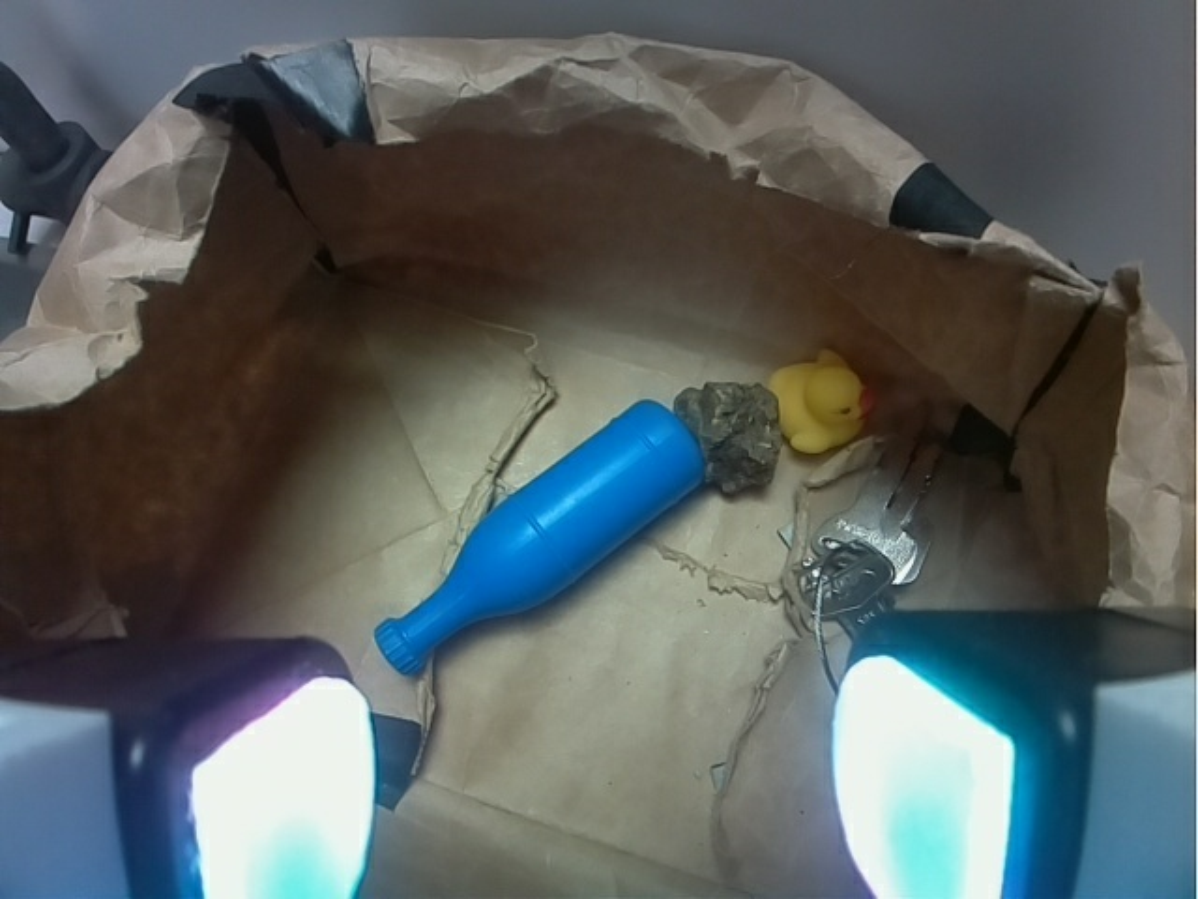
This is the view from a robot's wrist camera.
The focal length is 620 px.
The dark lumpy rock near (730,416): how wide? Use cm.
Roughly 2.6 centimetres.
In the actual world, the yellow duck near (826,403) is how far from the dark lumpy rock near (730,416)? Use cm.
Somewhere around 3.1 centimetres.
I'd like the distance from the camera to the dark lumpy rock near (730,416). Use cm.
The dark lumpy rock near (730,416) sits about 19.0 centimetres away.
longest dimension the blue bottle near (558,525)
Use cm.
10.9 centimetres end to end.
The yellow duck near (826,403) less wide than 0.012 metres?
no
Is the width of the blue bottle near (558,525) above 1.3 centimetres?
yes
